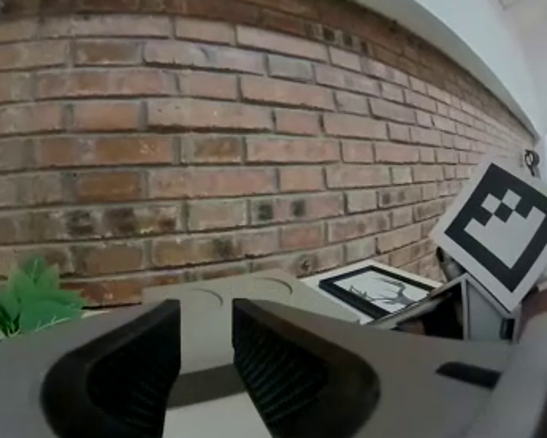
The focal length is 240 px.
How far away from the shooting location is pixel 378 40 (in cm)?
60.3

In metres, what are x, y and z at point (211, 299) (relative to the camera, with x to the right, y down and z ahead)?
(-0.080, 0.112, 0.317)

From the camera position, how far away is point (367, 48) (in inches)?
22.72

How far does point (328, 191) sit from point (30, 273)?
55.4cm

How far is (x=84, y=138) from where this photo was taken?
276mm

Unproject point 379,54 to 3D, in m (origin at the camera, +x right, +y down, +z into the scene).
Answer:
(0.337, -0.457, 0.607)

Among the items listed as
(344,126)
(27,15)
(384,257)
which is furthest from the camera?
(384,257)

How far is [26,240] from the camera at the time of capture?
0.806ft

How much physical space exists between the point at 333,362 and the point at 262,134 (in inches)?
16.82

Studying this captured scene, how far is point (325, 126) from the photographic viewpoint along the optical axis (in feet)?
1.678

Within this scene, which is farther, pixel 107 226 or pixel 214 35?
pixel 214 35

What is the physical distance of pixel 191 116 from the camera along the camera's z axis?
1.182 feet

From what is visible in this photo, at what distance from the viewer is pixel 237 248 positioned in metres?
0.435

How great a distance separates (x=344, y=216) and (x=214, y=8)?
0.527 m

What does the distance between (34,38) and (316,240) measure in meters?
0.672

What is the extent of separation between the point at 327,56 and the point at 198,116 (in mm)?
362

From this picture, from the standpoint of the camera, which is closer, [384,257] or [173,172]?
[173,172]

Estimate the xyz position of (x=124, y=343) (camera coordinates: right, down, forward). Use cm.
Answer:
(-4.3, 4.0, 6.1)

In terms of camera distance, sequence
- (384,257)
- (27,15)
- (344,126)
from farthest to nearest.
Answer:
(384,257) → (344,126) → (27,15)

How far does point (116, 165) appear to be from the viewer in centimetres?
30.9

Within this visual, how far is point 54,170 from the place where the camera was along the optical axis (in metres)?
0.258

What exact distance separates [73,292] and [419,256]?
905mm

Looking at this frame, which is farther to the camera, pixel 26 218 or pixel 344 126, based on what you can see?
pixel 344 126
